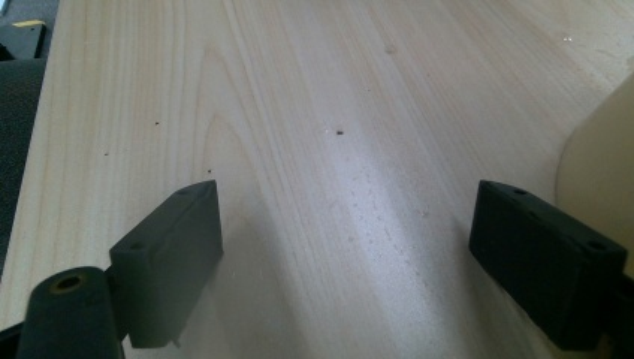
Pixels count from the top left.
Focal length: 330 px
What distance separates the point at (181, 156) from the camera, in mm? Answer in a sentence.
The camera sees the point at (181, 156) at a depth of 120 mm.
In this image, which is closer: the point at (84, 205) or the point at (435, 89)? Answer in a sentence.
Of the point at (435, 89) and the point at (84, 205), the one nearer the lens is the point at (84, 205).
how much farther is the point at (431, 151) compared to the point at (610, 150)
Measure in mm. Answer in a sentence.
The point at (431, 151) sits deeper in the scene than the point at (610, 150), by 28 mm.
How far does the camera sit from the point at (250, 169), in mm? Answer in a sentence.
From the look of it, the point at (250, 169) is 117 mm from the camera.
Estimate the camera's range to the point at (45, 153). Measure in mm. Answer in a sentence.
The camera sees the point at (45, 153) at a depth of 121 mm.
